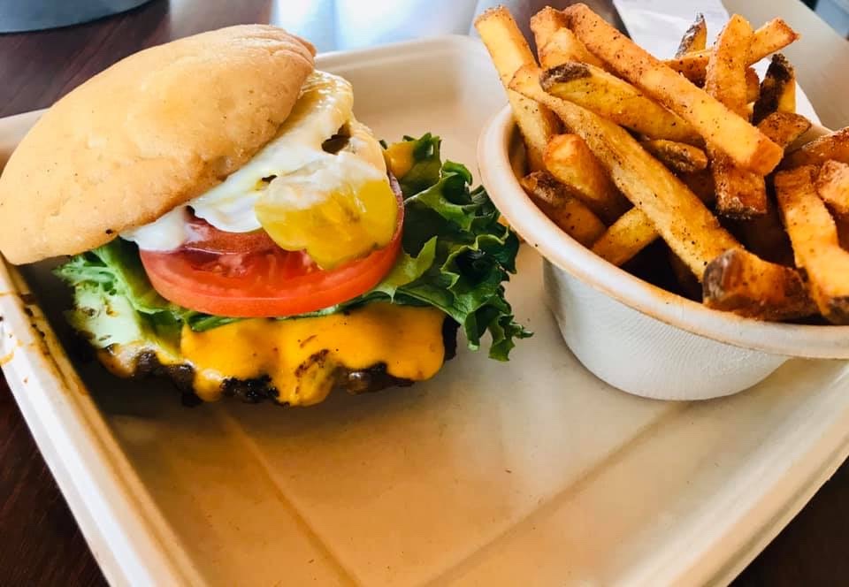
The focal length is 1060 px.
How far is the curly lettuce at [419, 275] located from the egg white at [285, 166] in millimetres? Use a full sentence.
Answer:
Going straight from the curly lettuce at [419, 275] to the egg white at [285, 166] covers 59 millimetres.
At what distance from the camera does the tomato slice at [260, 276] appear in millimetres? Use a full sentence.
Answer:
From the lens, the tomato slice at [260, 276] is about 342 millimetres away.
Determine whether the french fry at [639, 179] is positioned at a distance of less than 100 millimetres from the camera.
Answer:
no
